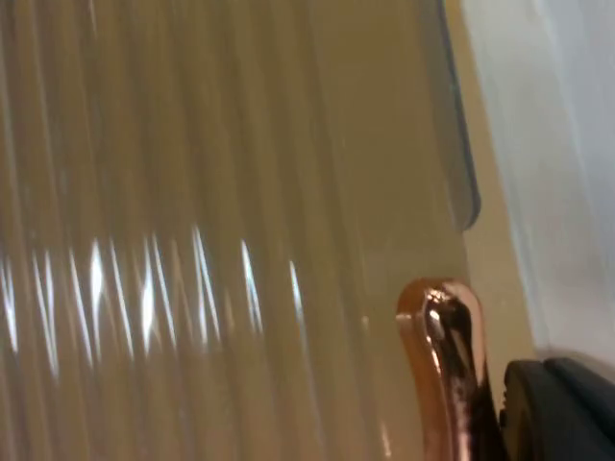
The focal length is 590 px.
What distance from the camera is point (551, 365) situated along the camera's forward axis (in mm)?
113

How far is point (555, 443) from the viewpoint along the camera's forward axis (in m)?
0.086

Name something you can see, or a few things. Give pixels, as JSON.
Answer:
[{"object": "lid", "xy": [193, 241]}]

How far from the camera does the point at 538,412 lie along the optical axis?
96 mm

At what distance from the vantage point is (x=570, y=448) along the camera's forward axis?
85mm

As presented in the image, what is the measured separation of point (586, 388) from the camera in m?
0.103

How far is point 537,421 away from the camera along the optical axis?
3.71 inches

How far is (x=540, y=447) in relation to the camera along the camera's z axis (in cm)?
8.9

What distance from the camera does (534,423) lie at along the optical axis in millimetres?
96
